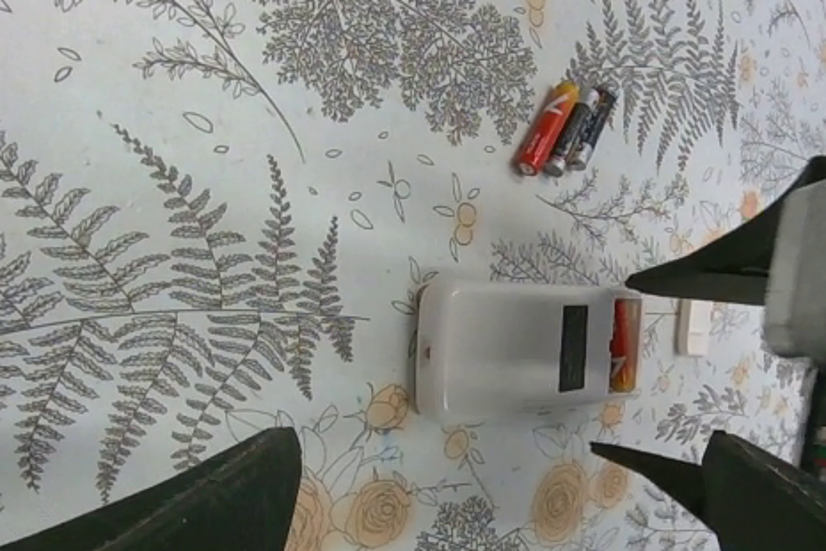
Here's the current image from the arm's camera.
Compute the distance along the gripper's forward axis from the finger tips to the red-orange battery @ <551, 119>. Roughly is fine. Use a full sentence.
The fingertips would draw even with the red-orange battery @ <551, 119> after a forward move of 7 in.
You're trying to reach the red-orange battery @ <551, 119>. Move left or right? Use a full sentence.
The red-orange battery @ <551, 119> lies to the gripper's right.
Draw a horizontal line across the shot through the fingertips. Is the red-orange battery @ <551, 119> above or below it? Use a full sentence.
In the shot, the red-orange battery @ <551, 119> is above the fingertips.
